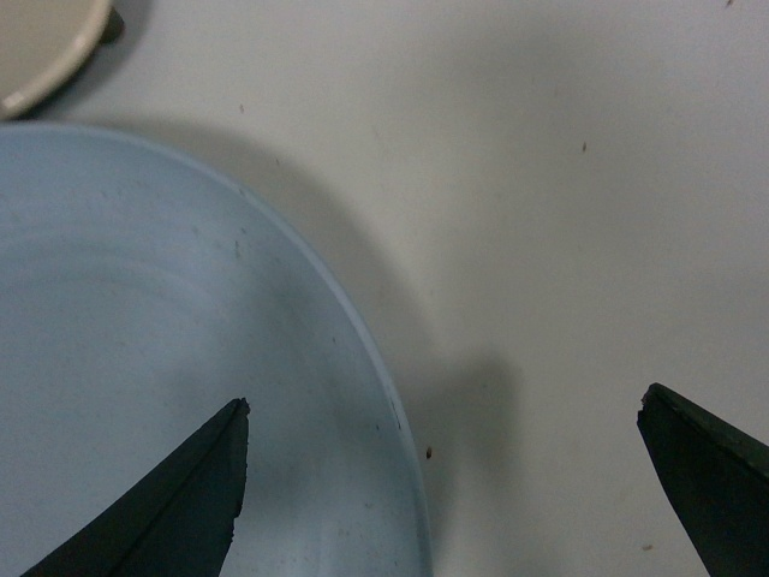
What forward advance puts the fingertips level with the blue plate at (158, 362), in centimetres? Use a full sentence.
The along-axis distance from the fingertips to the blue plate at (158, 362) works out to 3.8 cm.
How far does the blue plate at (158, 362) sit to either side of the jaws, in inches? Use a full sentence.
With respect to the gripper tips, the lateral displacement of the blue plate at (158, 362) is 3.0 in left.
